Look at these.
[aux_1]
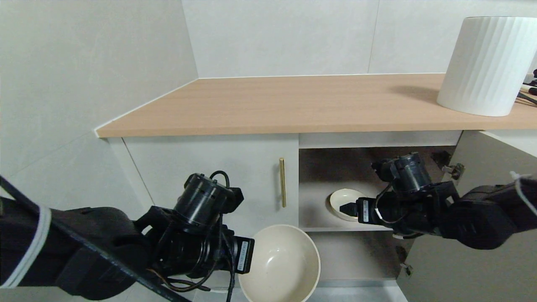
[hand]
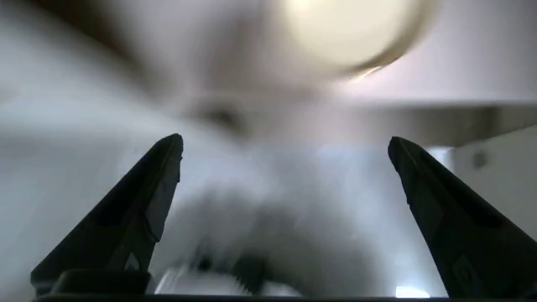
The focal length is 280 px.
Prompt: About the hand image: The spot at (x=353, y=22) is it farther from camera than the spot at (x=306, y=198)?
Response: No.

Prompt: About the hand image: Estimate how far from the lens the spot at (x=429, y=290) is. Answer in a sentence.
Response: The depth is 59.6 cm.

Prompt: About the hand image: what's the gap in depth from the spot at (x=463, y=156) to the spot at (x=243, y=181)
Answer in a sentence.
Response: The spot at (x=243, y=181) is 25.7 cm farther back.

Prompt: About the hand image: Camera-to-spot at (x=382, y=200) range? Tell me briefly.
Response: Approximately 62.9 cm.

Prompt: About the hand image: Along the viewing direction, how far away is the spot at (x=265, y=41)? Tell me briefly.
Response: Approximately 31.1 cm.

